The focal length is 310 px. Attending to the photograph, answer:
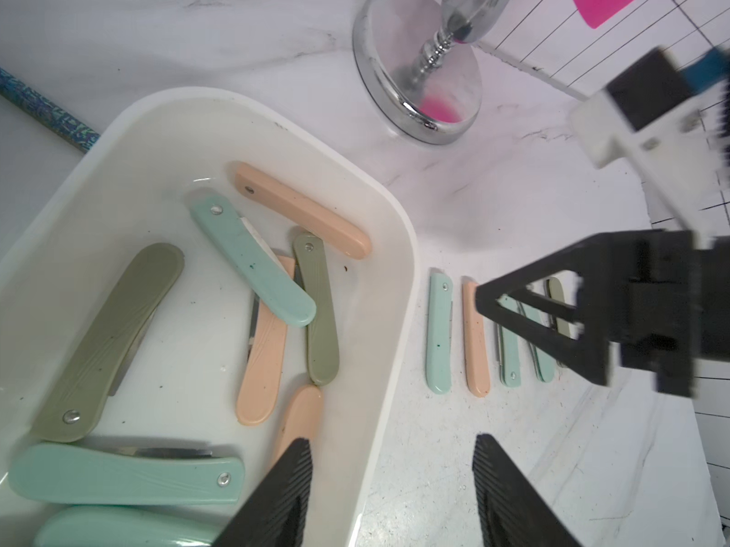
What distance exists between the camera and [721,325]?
122 mm

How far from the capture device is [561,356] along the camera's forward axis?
15.5 cm

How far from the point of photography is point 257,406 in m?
0.184

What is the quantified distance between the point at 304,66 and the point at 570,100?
460 mm

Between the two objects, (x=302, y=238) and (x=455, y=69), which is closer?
(x=302, y=238)

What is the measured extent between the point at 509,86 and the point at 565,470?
1.456 ft

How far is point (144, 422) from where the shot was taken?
166 mm

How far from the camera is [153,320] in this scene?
176 millimetres

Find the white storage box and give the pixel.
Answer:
(395, 293)

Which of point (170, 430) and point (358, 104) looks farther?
point (358, 104)

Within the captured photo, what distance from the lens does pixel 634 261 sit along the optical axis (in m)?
0.130

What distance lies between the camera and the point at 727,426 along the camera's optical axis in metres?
0.493

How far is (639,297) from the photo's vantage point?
0.419 ft

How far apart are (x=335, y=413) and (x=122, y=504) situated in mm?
109

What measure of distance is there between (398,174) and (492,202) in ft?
0.420

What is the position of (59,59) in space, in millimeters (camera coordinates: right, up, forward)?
(-169, 111, 181)

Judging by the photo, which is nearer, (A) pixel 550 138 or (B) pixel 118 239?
(B) pixel 118 239

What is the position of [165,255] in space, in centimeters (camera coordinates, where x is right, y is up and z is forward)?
(-11.0, 1.0, 17.7)
